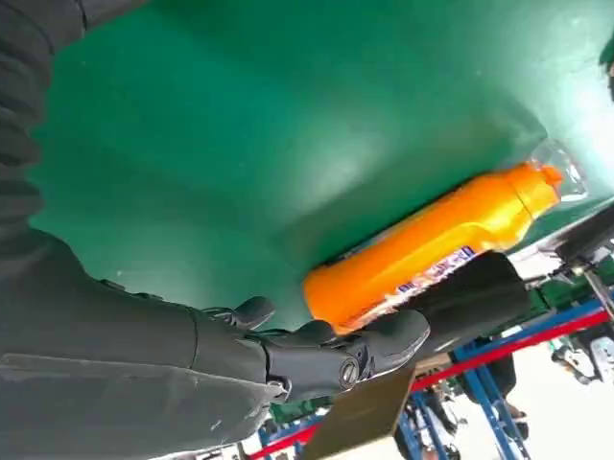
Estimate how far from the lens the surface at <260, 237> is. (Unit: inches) around 14.2 inches
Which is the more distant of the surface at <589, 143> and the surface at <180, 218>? the surface at <589, 143>
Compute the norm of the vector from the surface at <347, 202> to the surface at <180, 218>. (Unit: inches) around 5.5 inches
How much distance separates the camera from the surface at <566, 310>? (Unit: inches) around 92.7 inches
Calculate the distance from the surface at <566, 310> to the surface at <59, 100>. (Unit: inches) around 108.7 inches
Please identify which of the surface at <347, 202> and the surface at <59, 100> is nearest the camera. the surface at <59, 100>
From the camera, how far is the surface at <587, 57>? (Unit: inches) around 11.5 inches
